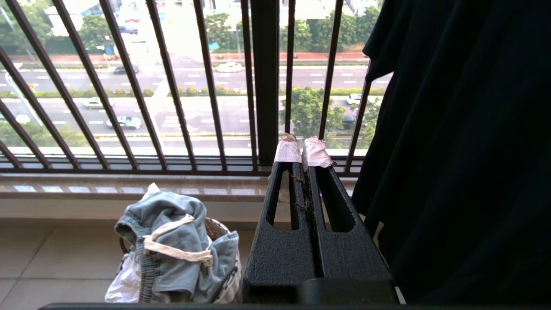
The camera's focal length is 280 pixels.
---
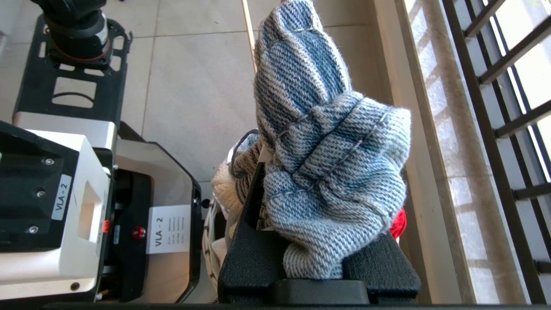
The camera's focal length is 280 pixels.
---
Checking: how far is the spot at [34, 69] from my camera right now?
49.6 centimetres.
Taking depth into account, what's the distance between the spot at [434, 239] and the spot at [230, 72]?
85.9 centimetres.
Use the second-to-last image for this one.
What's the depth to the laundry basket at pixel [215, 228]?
95.3 centimetres.
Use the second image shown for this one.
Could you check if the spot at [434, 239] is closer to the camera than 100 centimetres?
Yes.
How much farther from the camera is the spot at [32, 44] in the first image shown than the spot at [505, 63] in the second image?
28.8 centimetres.
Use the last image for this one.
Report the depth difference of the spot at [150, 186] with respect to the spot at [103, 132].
15.2 centimetres.
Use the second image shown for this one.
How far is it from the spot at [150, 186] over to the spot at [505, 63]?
79.7 centimetres.
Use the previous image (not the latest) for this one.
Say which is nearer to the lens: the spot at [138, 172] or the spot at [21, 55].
The spot at [21, 55].
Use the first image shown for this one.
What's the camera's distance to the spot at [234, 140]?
114.1 centimetres.
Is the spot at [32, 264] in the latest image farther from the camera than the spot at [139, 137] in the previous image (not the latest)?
No.
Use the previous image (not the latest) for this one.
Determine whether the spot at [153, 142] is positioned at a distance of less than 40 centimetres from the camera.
No.
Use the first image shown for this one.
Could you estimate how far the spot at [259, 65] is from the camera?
88.0 centimetres.
